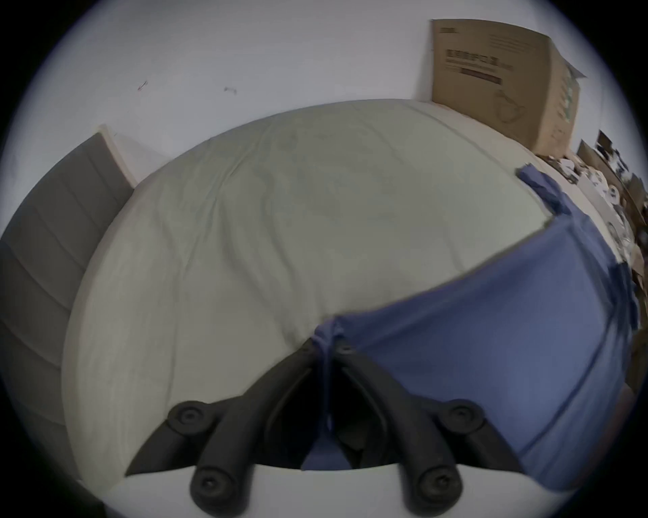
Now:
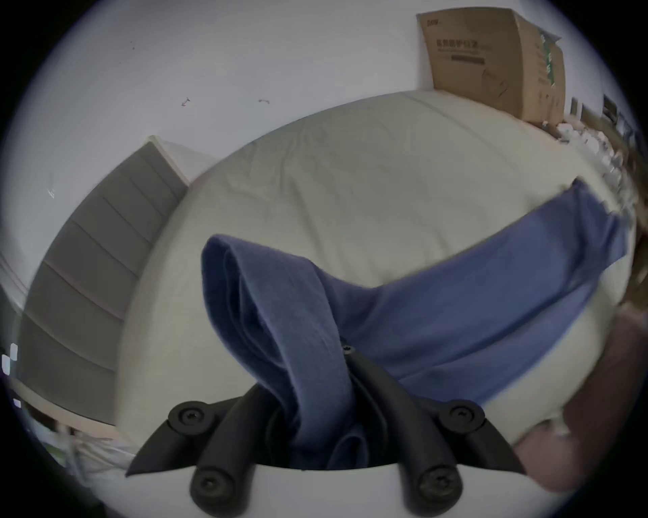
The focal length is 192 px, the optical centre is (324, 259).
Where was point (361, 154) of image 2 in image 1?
[349, 177]
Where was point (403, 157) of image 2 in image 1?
[424, 196]
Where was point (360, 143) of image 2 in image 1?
[348, 157]
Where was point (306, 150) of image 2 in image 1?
[262, 159]
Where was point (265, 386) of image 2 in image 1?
on the gripper
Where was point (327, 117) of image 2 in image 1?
[303, 117]
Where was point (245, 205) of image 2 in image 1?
[159, 249]
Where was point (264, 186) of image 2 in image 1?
[189, 216]
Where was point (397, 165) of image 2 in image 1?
[416, 211]
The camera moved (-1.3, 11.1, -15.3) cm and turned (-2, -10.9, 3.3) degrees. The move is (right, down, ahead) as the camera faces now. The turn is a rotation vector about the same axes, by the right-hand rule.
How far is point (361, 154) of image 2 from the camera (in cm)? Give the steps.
Match in image 1: (349, 177)
Lens distortion: too large to triangulate
Depth by eye ≈ 35.8 cm
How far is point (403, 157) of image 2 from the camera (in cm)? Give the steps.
Match in image 1: (424, 196)
Lens distortion: too large to triangulate
Depth by eye ≈ 30.9 cm
